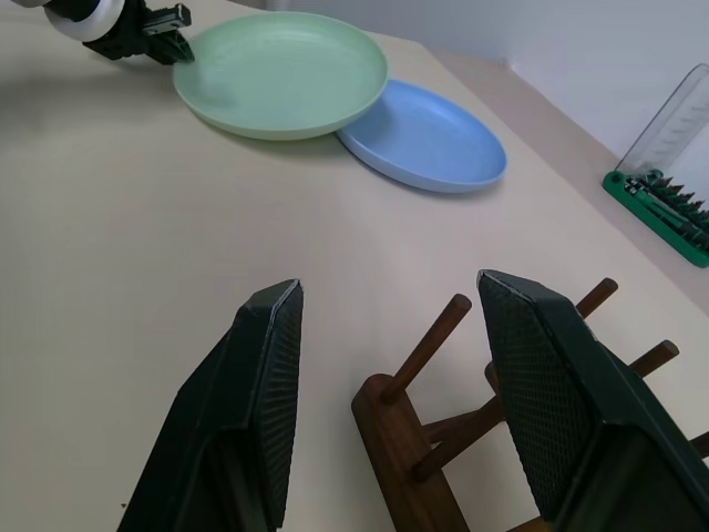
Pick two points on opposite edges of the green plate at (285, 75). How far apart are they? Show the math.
True size ≈ 19.0 cm
Endpoints: (173, 75), (387, 75)
Size in the image = 387 − 173 = 214 px
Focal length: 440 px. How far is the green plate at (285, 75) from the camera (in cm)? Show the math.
Distance from the camera = focal length × true size / size in the image = 440 × 19.0 / 214 = 39.1 cm
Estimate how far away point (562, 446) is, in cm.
6.6
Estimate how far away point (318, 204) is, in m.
0.33
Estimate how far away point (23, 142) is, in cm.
28.4
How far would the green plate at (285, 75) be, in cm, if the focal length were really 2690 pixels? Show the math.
Distance from the camera = focal length × true size / size in the image = 2690 × 19.0 / 214 = 238.8 cm
